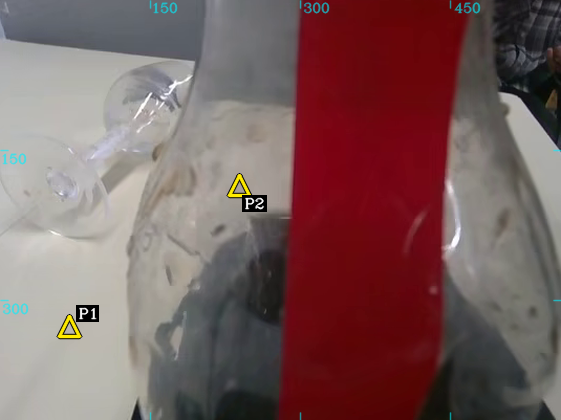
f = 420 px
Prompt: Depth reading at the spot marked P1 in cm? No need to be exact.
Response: Around 19 centimeters

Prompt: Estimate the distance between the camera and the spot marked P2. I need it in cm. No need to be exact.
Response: Around 14 centimeters

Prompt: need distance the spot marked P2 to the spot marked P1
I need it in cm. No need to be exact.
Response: Around 12 centimeters

